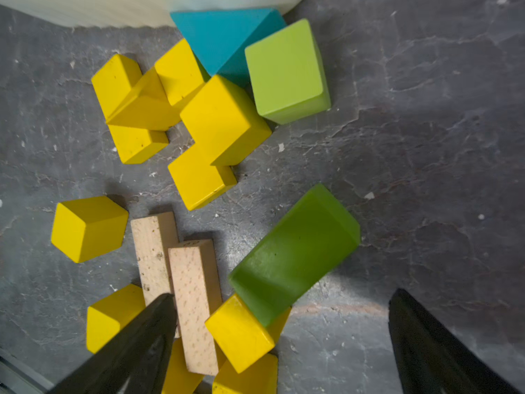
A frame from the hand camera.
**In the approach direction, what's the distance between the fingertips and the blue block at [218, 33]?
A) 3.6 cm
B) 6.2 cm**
B)

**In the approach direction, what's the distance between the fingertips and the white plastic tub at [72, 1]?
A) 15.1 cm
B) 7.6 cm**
B)

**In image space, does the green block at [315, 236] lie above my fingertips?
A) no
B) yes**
B)

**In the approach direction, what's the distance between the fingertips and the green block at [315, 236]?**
1.7 cm

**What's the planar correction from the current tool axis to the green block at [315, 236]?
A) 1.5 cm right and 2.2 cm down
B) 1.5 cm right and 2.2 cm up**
B)

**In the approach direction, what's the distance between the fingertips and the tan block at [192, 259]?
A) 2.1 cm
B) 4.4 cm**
B)

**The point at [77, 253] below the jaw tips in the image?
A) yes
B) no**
B)

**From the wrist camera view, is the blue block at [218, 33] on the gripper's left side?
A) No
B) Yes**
B)

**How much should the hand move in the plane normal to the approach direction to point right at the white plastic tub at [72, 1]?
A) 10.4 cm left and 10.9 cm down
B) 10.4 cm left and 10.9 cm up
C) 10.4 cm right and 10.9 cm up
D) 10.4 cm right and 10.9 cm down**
B)

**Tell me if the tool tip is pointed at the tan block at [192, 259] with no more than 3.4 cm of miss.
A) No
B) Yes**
A)

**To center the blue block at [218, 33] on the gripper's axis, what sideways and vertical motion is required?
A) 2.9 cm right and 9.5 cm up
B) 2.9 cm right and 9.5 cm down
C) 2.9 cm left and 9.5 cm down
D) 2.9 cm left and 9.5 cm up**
D)

